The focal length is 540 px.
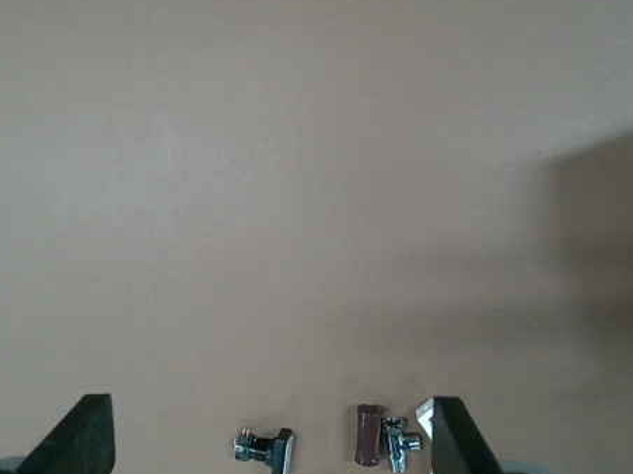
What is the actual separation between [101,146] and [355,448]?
1.497ft

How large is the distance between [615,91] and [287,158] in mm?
378

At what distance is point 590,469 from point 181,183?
57.3cm

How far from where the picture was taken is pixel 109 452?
0.15 meters

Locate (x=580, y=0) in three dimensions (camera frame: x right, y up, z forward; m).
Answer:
(0.297, 0.267, 0.605)

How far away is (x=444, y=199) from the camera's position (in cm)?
61.8

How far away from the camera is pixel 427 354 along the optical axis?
2.056ft

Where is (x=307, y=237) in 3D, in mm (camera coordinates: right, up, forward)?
(-11, 0, 622)

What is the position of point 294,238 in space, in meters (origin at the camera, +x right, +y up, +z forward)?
(-0.025, -0.001, 0.622)

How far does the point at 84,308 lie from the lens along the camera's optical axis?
0.63 m

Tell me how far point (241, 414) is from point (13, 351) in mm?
279

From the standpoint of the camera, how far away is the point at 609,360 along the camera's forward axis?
62.4 cm

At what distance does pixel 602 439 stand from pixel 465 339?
0.20 metres

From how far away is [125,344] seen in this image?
2.069 ft

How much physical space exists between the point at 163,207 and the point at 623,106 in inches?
21.09

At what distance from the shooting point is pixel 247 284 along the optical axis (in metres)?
0.62

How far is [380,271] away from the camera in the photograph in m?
0.62

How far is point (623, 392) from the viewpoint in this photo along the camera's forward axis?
0.63 metres
